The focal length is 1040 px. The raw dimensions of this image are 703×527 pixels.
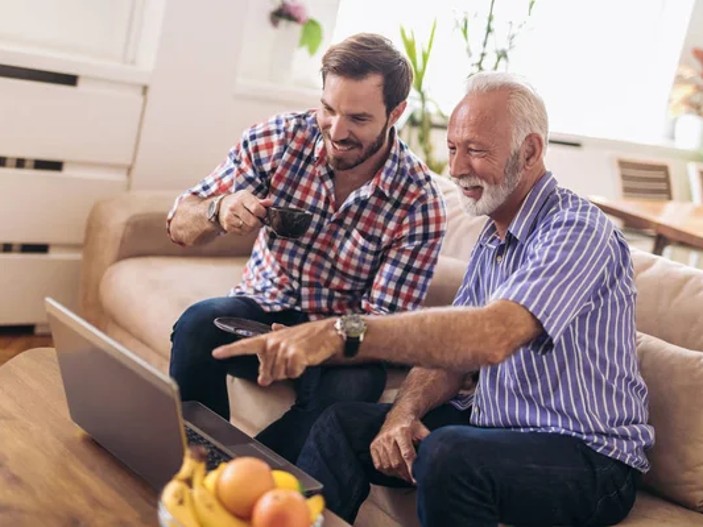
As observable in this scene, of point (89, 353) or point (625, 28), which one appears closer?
point (89, 353)

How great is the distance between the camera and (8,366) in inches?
78.3

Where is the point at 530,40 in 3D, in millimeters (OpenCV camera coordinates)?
(937, -1168, 5414)

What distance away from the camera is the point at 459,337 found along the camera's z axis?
1.61m

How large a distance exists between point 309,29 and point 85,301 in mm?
1562

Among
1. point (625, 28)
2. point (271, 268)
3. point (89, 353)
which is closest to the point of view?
point (89, 353)

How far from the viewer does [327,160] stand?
241 centimetres

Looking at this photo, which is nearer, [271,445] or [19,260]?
[271,445]

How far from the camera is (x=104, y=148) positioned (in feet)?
11.3

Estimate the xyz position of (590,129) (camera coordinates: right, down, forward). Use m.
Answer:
(1.33, -0.75, 5.78)

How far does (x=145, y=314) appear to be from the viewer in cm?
275

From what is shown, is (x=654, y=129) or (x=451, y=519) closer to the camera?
(x=451, y=519)

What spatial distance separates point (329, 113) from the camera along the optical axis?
2.30 m

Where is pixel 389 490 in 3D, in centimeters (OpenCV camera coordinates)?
(7, 43, 195)

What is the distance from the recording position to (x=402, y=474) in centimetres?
189

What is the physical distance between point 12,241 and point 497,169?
1973 millimetres

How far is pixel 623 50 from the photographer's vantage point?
5769 mm

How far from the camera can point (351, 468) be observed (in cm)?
189

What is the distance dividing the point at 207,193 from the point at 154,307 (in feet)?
1.39

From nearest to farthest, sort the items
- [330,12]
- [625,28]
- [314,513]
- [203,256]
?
[314,513]
[203,256]
[330,12]
[625,28]

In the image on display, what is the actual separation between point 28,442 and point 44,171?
6.01ft

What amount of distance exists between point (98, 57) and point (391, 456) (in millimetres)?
2293

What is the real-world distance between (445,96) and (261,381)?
3.79 m
